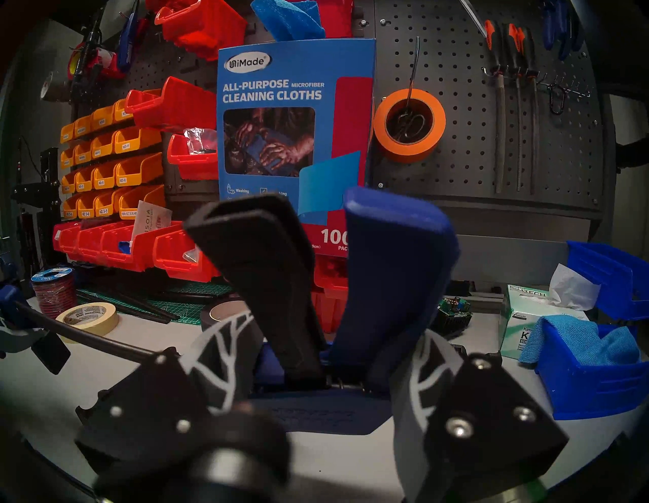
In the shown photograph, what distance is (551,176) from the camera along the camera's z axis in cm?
36.5

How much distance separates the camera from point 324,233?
289mm

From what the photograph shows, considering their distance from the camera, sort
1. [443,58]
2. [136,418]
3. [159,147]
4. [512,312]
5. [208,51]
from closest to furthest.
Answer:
[136,418]
[512,312]
[443,58]
[208,51]
[159,147]

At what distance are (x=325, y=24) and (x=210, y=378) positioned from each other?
0.491 metres

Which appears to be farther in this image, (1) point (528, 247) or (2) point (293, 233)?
(1) point (528, 247)

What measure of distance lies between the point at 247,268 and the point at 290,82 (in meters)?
0.257

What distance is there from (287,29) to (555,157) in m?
0.475

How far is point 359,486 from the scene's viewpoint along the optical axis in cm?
16.9

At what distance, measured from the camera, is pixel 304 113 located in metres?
0.254

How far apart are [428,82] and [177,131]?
1.579ft

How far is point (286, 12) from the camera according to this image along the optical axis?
229 mm

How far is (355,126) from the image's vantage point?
9.79 inches

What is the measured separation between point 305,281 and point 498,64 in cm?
50.8

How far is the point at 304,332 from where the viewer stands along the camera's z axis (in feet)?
0.283

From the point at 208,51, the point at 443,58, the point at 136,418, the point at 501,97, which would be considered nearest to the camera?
the point at 136,418

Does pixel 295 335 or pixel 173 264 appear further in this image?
pixel 173 264

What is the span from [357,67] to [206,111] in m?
0.359

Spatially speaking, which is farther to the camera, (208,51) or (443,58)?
(208,51)

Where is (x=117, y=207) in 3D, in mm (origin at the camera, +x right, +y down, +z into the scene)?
(-485, -101, 530)

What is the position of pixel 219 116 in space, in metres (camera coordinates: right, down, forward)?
(-0.119, -0.157, 0.275)

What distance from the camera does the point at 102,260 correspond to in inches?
16.93

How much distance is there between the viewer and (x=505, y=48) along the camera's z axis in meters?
0.322

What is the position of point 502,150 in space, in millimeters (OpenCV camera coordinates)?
(303, -165, 368)
